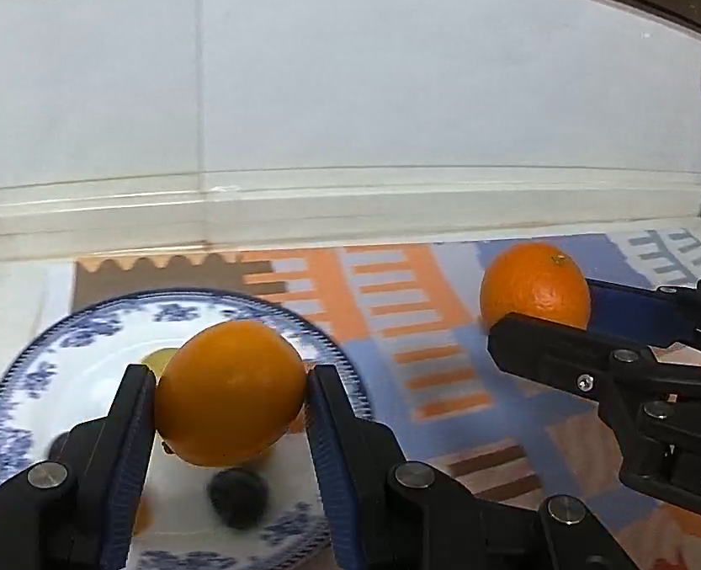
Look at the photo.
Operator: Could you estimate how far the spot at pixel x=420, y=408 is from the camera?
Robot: The spot at pixel x=420, y=408 sits 31.3 centimetres from the camera.
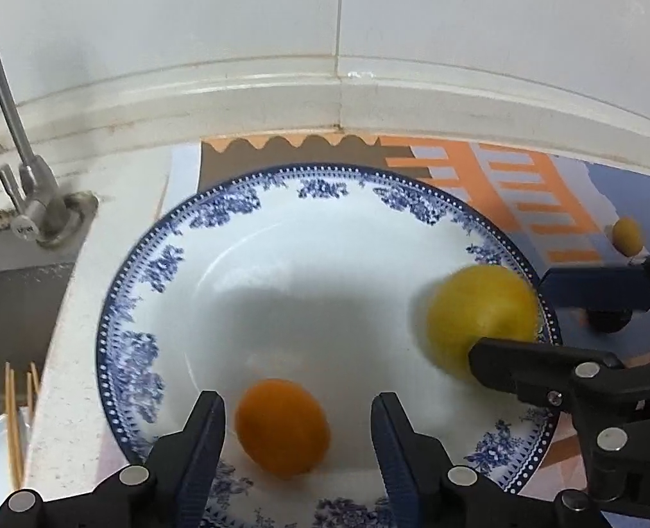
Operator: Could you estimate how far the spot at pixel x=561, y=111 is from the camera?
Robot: The spot at pixel x=561, y=111 sits 31.6 centimetres from the camera.
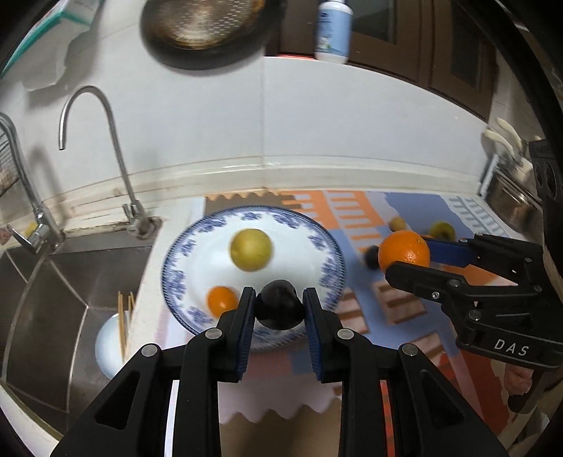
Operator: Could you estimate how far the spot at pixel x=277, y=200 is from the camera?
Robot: The spot at pixel x=277, y=200 sits 36.3 centimetres from the camera.
